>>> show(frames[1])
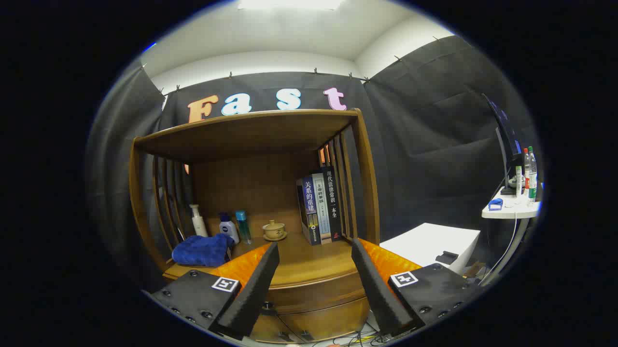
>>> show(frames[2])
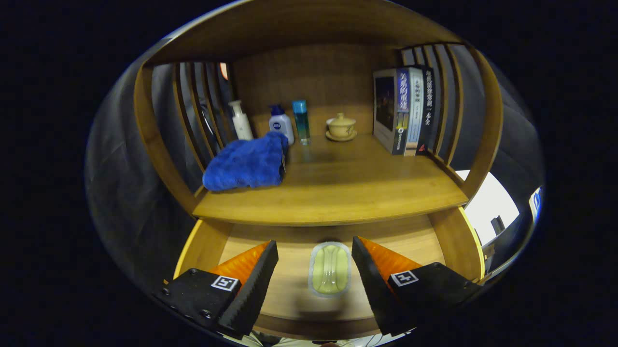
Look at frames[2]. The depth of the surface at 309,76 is 38.6 centimeters.
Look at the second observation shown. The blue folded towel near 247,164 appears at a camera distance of 28.5 centimeters.
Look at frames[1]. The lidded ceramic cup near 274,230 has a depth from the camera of 54.4 centimeters.
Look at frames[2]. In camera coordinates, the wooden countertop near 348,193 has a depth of 27.6 centimeters.
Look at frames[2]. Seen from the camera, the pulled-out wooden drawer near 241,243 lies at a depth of 33.8 centimeters.
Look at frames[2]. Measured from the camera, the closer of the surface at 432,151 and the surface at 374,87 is the surface at 432,151.
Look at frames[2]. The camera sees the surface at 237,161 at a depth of 29.6 centimeters.
